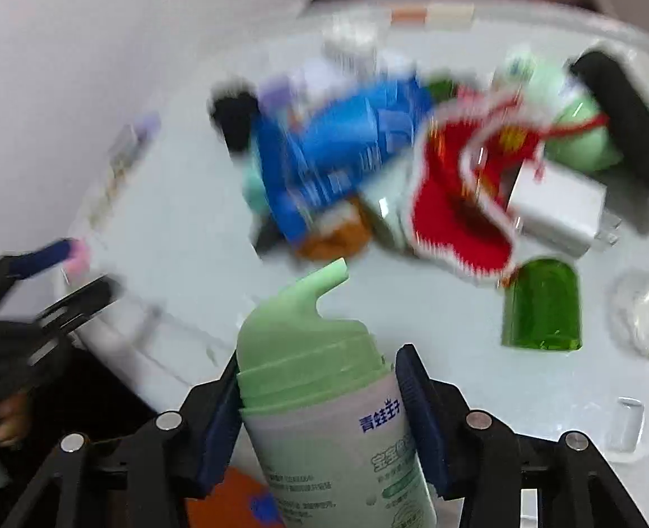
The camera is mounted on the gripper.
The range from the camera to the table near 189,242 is 10.6 inches.
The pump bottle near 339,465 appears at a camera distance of 3.1 inches.
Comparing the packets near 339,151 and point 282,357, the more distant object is the packets near 339,151.
